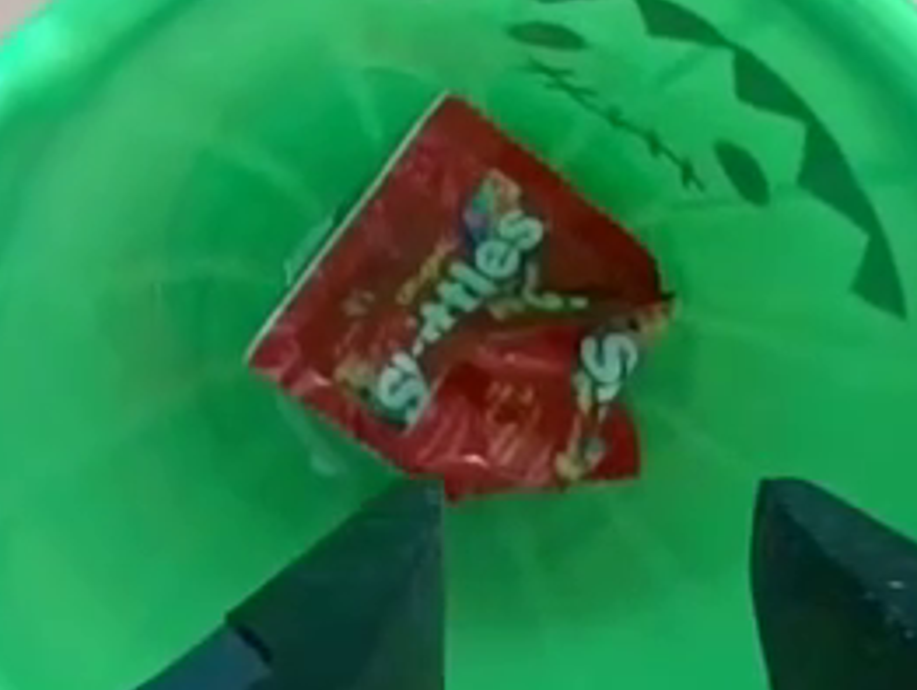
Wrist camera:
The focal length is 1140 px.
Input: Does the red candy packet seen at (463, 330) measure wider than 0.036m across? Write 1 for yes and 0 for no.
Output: 1
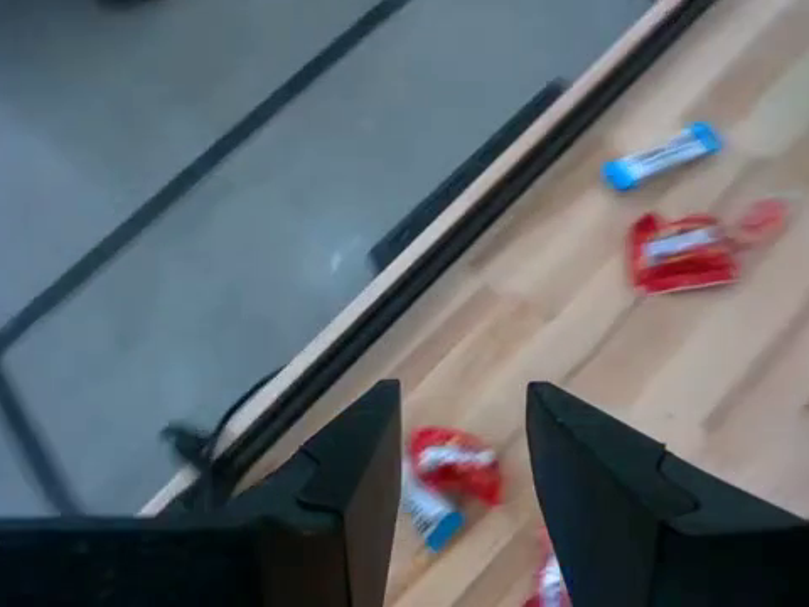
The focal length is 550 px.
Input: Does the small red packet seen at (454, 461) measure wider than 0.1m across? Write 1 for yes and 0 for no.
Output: 0
